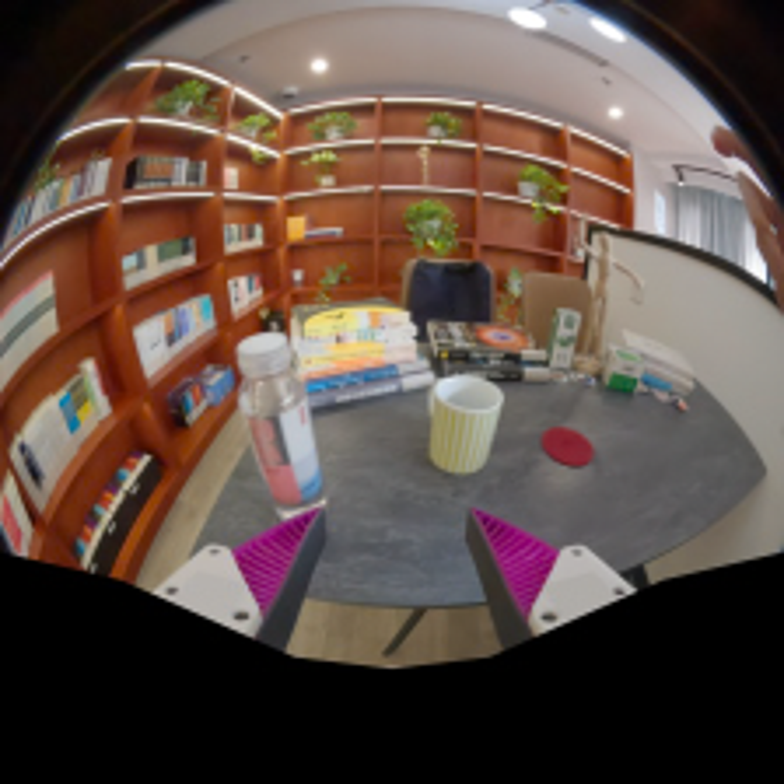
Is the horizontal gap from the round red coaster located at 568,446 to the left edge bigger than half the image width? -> yes
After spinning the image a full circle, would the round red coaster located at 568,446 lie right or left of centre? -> right
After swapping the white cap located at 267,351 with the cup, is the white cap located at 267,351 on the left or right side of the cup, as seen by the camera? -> right
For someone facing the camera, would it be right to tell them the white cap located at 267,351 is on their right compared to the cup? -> yes
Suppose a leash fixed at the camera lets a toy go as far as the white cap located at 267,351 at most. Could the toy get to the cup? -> no
